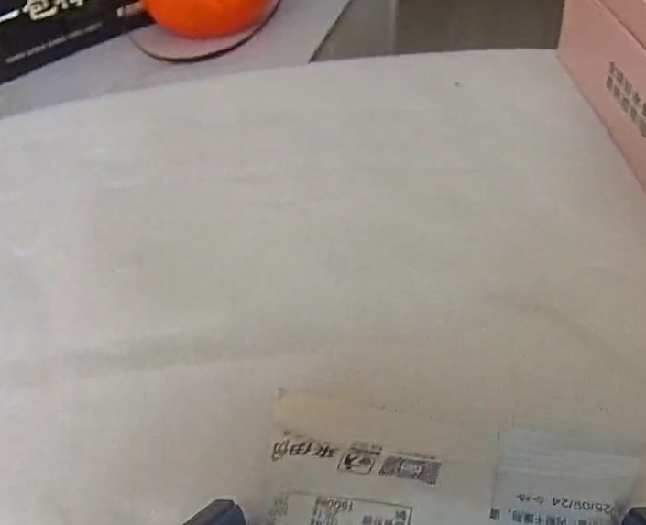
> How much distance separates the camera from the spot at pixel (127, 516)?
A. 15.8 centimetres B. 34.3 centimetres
A. 15.8 centimetres
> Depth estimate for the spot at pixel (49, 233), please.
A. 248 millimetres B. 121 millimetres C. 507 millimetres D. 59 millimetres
A. 248 millimetres
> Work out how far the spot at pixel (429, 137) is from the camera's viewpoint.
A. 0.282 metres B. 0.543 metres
A. 0.282 metres
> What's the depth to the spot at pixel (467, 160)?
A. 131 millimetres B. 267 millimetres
B. 267 millimetres
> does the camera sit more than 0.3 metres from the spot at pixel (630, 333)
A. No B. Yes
A. No
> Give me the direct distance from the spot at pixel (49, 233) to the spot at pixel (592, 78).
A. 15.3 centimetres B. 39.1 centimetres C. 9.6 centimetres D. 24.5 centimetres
D. 24.5 centimetres
